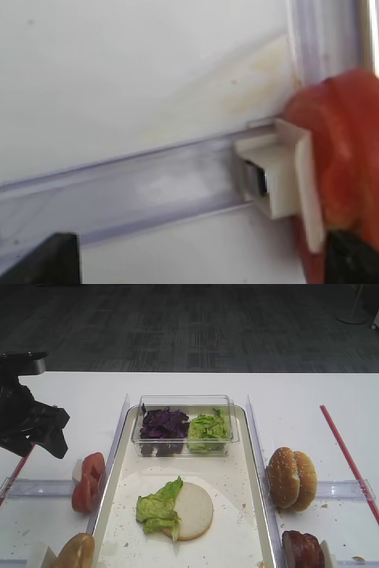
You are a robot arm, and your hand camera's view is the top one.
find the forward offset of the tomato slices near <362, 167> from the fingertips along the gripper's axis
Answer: 4.2 cm in the pointing direction.
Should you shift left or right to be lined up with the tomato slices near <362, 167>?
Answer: It's right for the tomato slices near <362, 167>.
